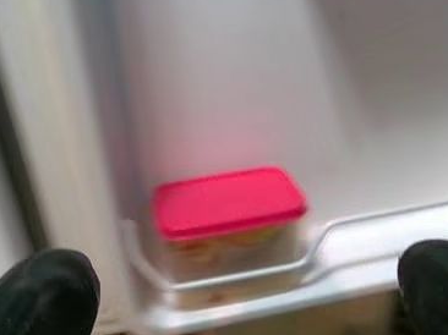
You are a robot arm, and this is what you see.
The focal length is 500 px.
- the pink-lidded container located at (x=228, y=223) breadth: 8 centimeters
- the pink-lidded container located at (x=228, y=223) z-depth: 26 centimeters
